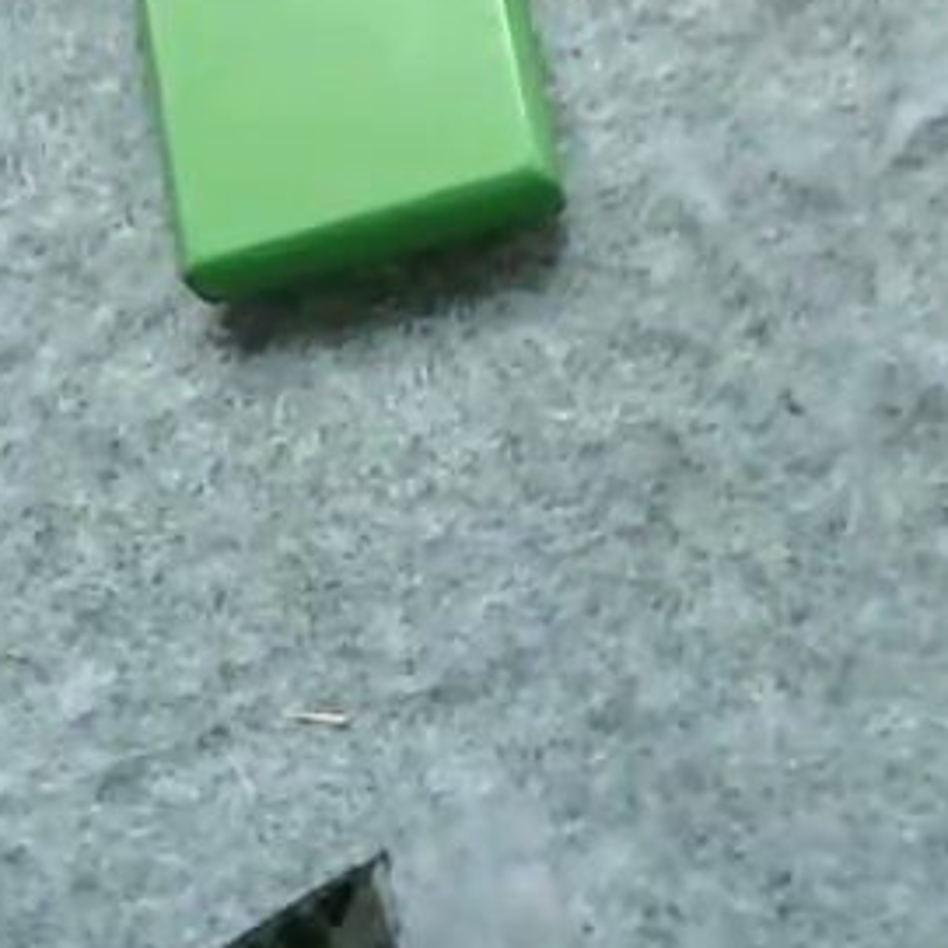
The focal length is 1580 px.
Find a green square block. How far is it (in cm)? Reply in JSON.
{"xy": [344, 64], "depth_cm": 14.1}
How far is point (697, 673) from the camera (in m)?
0.138
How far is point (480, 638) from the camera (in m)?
0.142
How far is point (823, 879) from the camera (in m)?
0.134
